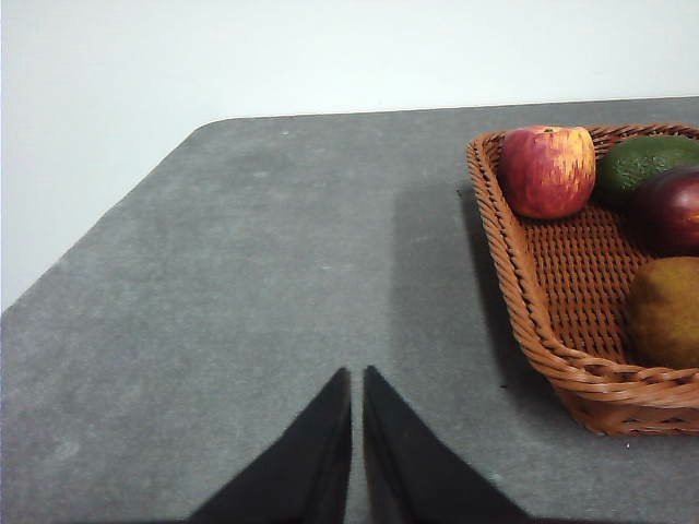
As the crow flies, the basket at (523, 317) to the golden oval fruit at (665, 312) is 0.085 meters.
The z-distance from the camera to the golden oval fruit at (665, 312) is 0.250 meters.
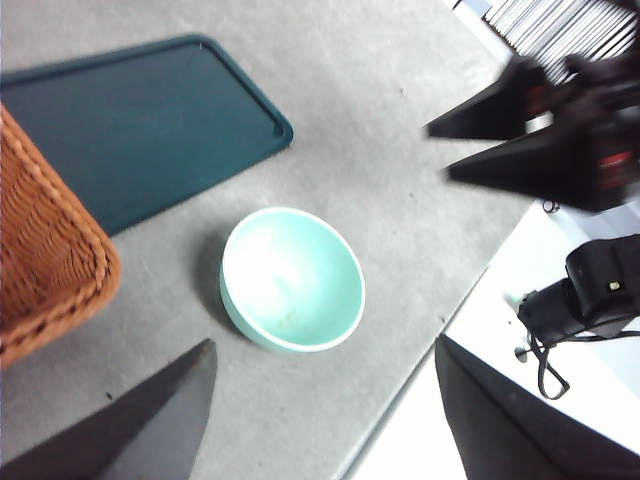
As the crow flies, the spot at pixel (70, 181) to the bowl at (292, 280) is 0.195 meters.
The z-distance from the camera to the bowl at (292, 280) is 0.412 meters.
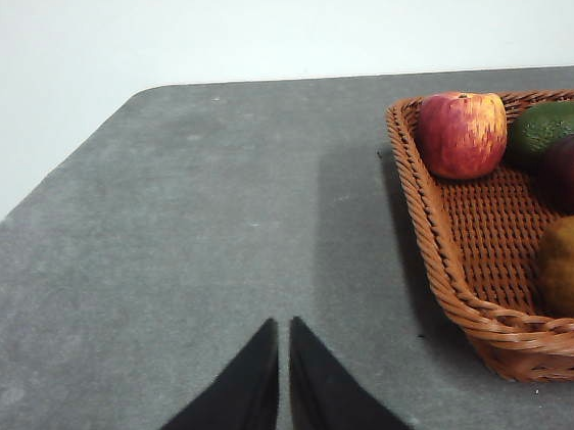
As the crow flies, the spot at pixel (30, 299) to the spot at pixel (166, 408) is 0.145 meters.
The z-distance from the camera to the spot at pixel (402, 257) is 0.330 meters.
